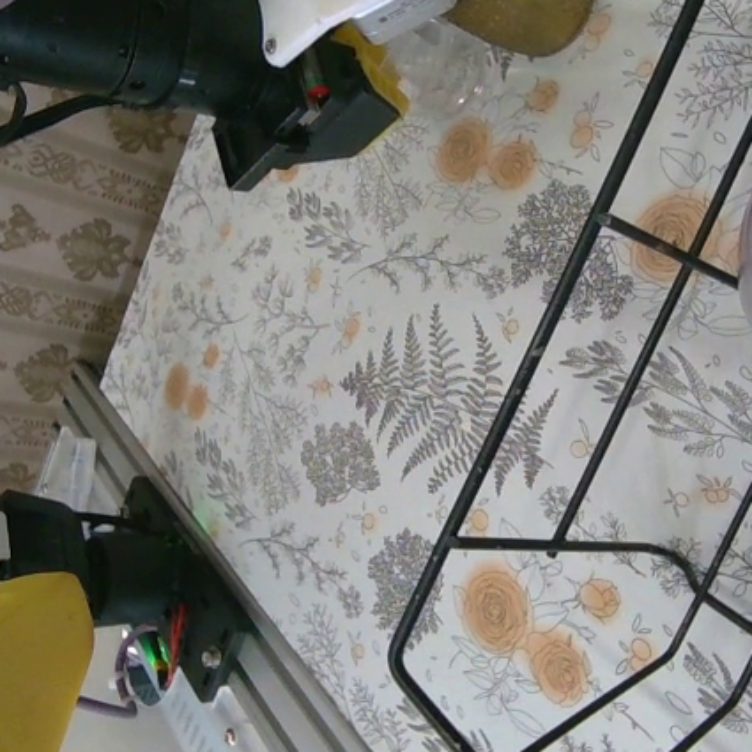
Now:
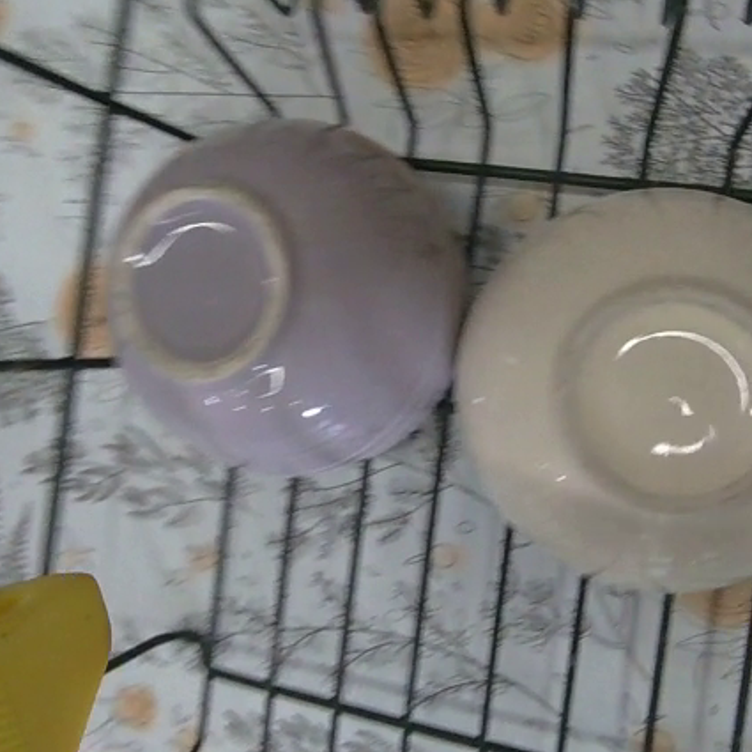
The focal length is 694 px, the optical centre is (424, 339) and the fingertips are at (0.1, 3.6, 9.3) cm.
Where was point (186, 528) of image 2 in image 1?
[703, 458]
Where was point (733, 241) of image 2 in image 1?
out of view
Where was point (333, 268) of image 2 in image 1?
out of view
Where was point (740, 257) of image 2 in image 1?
out of view
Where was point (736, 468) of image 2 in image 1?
out of view
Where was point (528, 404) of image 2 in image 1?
out of view
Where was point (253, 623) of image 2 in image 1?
[746, 572]
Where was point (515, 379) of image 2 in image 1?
out of view
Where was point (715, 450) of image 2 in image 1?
out of view
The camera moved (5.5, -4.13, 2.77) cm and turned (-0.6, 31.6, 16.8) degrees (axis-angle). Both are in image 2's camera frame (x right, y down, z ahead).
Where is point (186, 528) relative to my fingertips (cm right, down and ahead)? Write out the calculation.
In image 1: (703, 458)
Lens distortion: small
Without the rotation = (703, 458) rotated by (0.6, -31.6, -16.8) degrees = (330, 417)
Parallax in x = 330 - 186 = 144 px
Pixels from centre = 330 - 424 = -94 px
Depth = (focal length * move right - pixels from centre * move ahead) / parallax = (694 * 5.5 - (-94) * 2.77) / 144 = (3817 - (-260.38)) / 144 = 4077.38 / 144 = 28.3 cm
Right of the camera = (x - centre x) * depth / focal length = (186 - 424) * 28.3 / 694 = -9.7 cm
Down from the camera = (y - centre y) * depth / focal length = (528 - 339) * 28.3 / 694 = 7.7 cm
From the fingertips = (right, down, depth) - fingertips = (-9.7, 7.7, 28.3) - (0.1, 3.6, 9.3) = (-9.8, 4.1, 19.0) cm
Would the fingertips close on that exact spot? no
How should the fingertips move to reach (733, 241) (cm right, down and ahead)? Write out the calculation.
In image 1: out of view, so can't triangulate
Depth ≈ 16.3 cm
Right of the camera = (x - centre x) * depth / focal length = (733 - 424) * 16.3 / 694 = 7.3 cm
Down from the camera = (y - centre y) * depth / focal length = (241 - 339) * 16.3 / 694 = -2.3 cm
From the fingertips = (right, down, depth) - fingertips = (7.3, -2.3, 16.3) - (0.1, 3.6, 9.3) = (7.2, -5.9, 7.0) cm
Would the fingertips close on that exact spot? no
